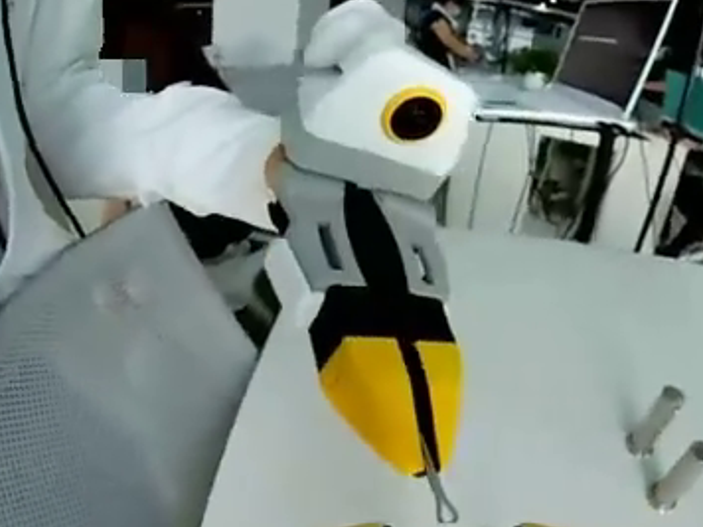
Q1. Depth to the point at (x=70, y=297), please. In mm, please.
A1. 234 millimetres

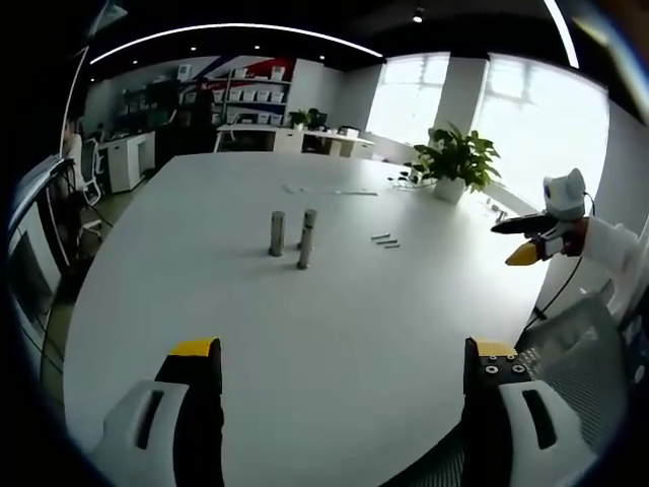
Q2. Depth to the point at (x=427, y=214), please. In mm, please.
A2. 626 millimetres

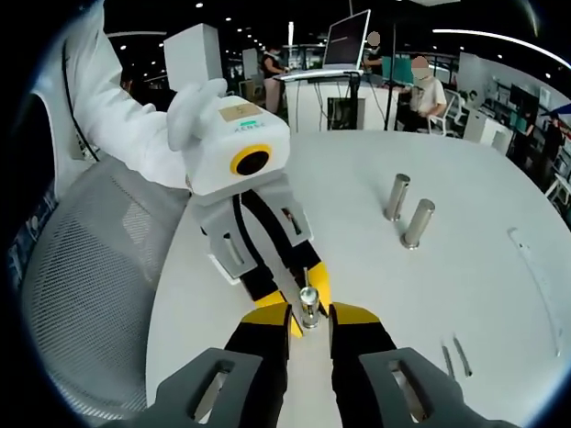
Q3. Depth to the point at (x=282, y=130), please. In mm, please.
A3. 107 millimetres

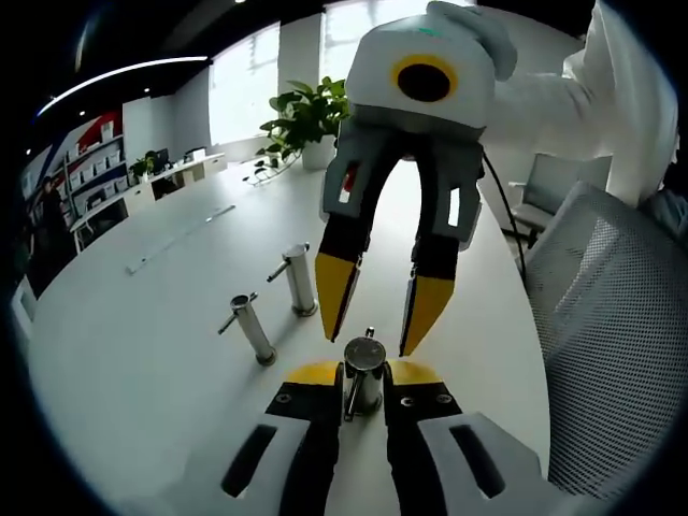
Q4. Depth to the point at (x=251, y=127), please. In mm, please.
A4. 2686 millimetres

